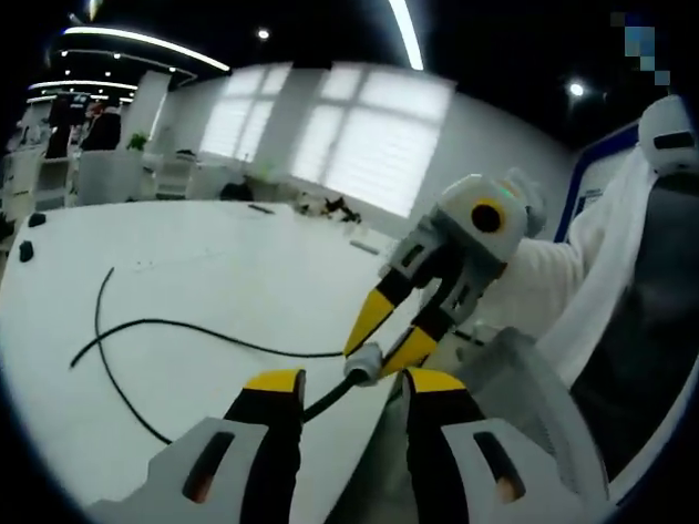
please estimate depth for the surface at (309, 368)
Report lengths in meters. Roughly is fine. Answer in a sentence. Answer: The depth of the surface at (309, 368) is 0.37 m.
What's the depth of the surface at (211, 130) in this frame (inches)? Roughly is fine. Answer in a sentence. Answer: From where the picture was taken, the surface at (211, 130) is about 122 in away.
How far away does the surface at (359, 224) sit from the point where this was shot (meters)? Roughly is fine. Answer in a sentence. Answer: Measured from the camera, the surface at (359, 224) is 2.02 m away.
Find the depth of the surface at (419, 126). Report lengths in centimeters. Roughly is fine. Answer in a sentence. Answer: The range from the camera to the surface at (419, 126) is 219 cm.
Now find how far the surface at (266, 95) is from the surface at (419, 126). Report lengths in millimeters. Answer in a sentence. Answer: The real-world distance between the surface at (419, 126) and the surface at (266, 95) is approximately 2290 mm.
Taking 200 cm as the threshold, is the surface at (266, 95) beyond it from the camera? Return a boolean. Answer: true
